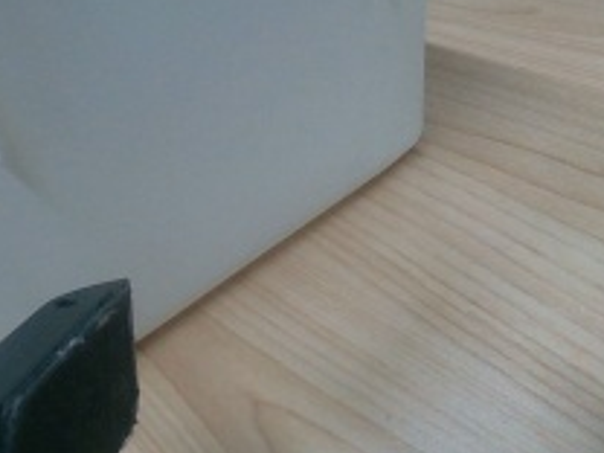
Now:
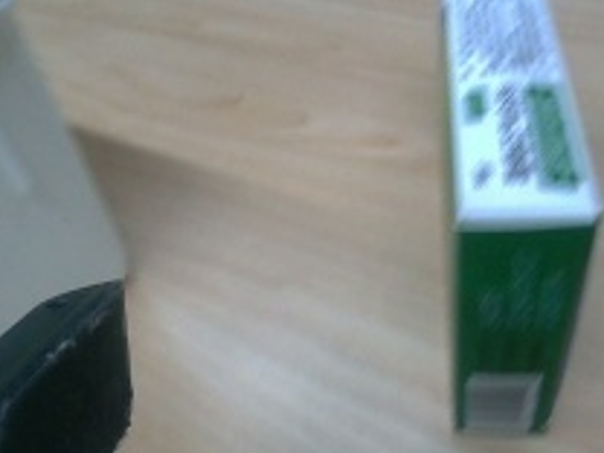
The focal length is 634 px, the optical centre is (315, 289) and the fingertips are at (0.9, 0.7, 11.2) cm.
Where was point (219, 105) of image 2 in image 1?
[511, 14]
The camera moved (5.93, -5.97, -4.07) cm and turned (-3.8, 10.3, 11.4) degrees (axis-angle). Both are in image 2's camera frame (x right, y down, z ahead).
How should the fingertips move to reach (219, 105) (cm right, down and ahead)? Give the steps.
Same point in image 1: (511, 14)
Lens distortion: small
With the camera's turn undone = (511, 14) rotated by (3.8, -10.3, -11.4) degrees = (335, -50)
Disparity in y = -50 - 105 = -155 px
Pixels from centre = -50 - 289 = -339 px
Depth = (focal length * move down - pixels from centre * move ahead) / disparity = (634 * (-5.97) - (-339) * (-4.07)) / (-155) = (-3784.98 - 1379.73) / (-155) = -5164.71 / (-155) = 33.3 cm
Right of the camera = (x - centre x) * depth / focal length = (219 - 315) * 33.3 / 634 = -5.0 cm
Down from the camera = (y - centre y) * depth / focal length = (105 - 289) * 33.3 / 634 = -9.7 cm
Offset = (right, down, depth) - fingertips = (-5.0, -9.7, 33.3) - (0.9, 0.7, 11.2) = (-5.9, -10.4, 22.1) cm
Would closing now pinch that exact spot? no
